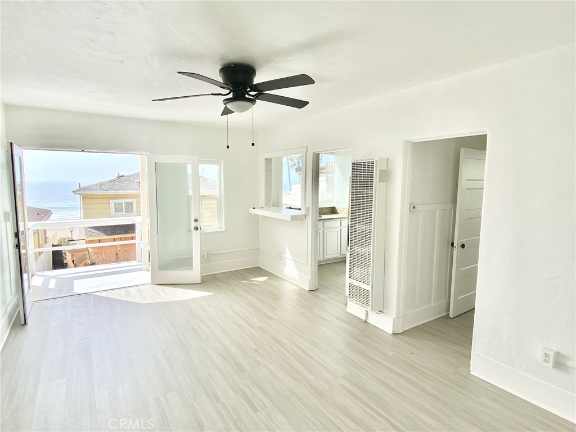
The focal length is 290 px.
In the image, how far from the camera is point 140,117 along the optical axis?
14.7 ft

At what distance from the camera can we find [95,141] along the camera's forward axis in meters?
4.25

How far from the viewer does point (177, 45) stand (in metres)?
2.03

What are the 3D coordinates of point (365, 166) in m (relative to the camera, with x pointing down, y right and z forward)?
(-0.56, 0.87, 3.29)

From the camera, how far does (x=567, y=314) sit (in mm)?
2004

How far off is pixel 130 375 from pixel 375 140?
11.0 ft

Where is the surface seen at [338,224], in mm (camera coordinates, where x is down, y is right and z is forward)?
(172, 1059, 6148)

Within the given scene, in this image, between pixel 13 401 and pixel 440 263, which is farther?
pixel 440 263

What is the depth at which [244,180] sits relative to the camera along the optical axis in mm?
5629

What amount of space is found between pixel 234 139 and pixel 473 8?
4.41 metres

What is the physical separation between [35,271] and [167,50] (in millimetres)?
5763

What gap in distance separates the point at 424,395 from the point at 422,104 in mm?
2544

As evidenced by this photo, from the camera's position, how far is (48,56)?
7.24 ft

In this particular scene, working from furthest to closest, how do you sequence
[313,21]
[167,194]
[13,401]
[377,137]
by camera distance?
1. [167,194]
2. [377,137]
3. [13,401]
4. [313,21]

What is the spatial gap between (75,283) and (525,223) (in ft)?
19.6

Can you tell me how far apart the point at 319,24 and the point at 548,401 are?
119 inches

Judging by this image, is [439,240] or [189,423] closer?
[189,423]

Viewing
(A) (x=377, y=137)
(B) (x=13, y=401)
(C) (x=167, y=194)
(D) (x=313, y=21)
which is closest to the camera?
(D) (x=313, y=21)

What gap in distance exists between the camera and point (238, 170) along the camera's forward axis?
555 centimetres

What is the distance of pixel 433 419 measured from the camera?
6.62 feet

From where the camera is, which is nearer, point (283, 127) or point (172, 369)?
point (172, 369)

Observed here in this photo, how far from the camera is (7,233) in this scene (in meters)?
3.40

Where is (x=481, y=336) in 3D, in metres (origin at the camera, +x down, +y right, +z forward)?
(1.02, 1.64, 2.48)
